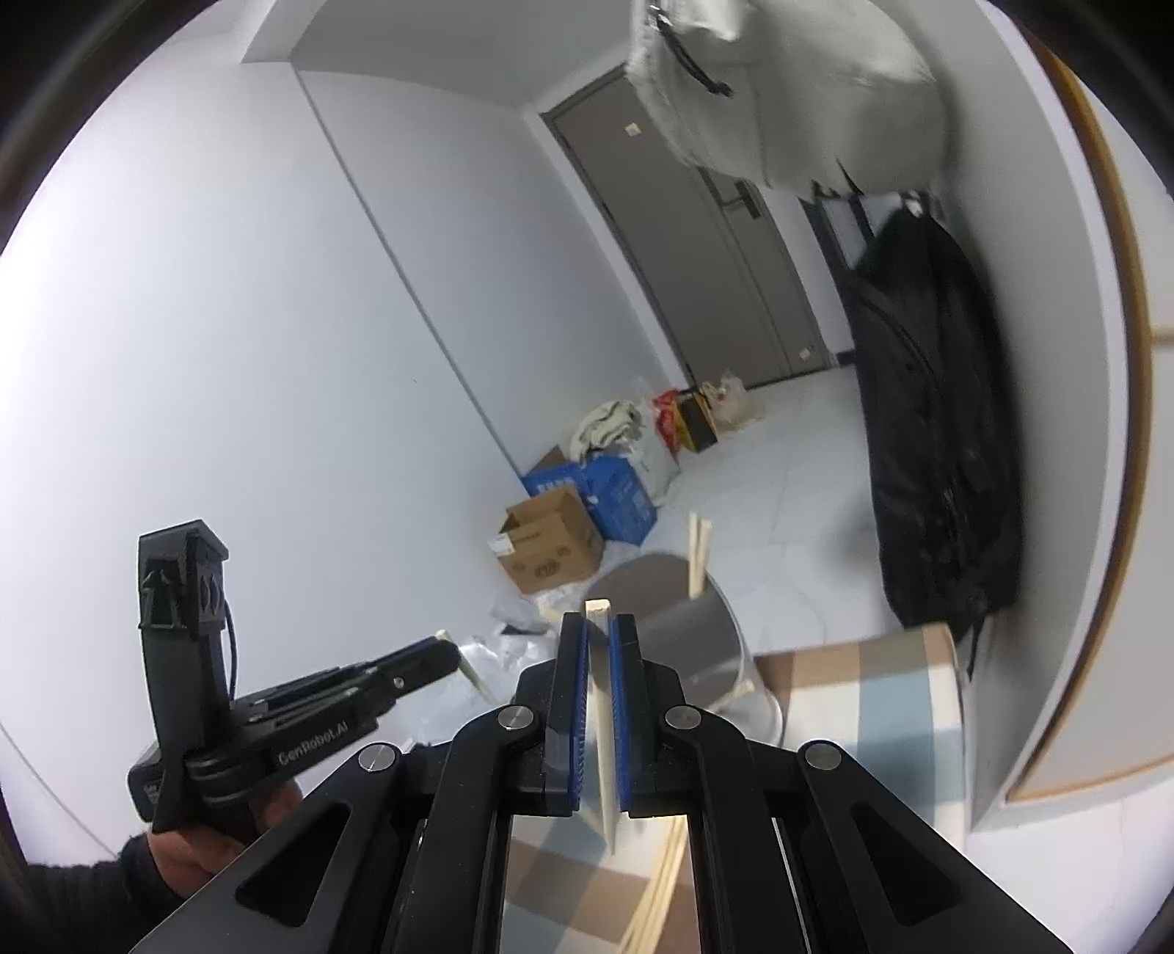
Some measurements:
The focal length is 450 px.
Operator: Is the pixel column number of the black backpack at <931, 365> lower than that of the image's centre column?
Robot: no
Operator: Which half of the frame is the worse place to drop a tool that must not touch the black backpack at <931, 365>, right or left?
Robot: right
